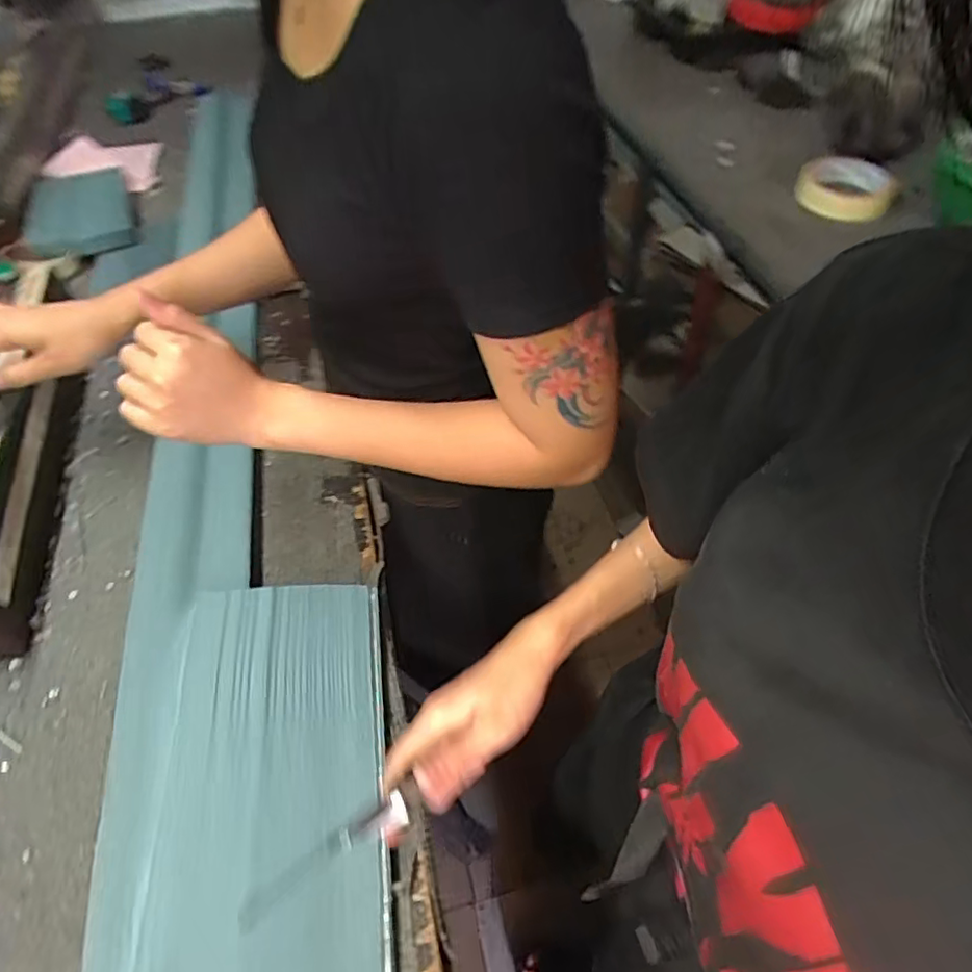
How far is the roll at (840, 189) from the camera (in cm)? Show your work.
Edges: (797, 177), (893, 201)
Actual size ≈ 10.7 cm
Size in the image = √((893 - 797)² + (201 - 177)²) = 99 px
Focal length ≈ 620 px
Depth = focal length × actual size / size in the image = 620 × 10.7 / 99 = 67.0 cm
